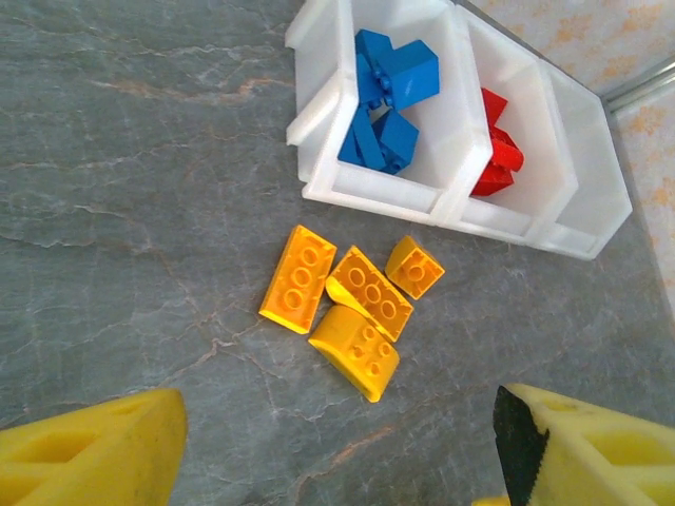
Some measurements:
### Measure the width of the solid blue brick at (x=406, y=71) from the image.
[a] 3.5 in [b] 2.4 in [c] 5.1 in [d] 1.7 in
d

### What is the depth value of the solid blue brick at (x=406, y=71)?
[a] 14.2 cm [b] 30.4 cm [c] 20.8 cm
b

